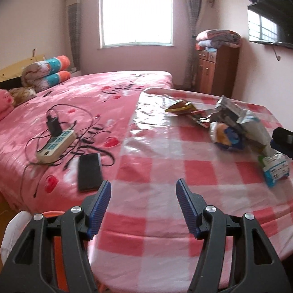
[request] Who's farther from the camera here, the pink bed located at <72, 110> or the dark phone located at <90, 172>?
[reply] The pink bed is more distant.
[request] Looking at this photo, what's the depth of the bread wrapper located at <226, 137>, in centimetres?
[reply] I'd say 25.6 cm.
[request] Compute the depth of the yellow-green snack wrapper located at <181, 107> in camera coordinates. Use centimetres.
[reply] Close to 33.8 cm.
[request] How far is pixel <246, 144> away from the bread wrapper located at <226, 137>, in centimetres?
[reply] Around 8.1 cm.
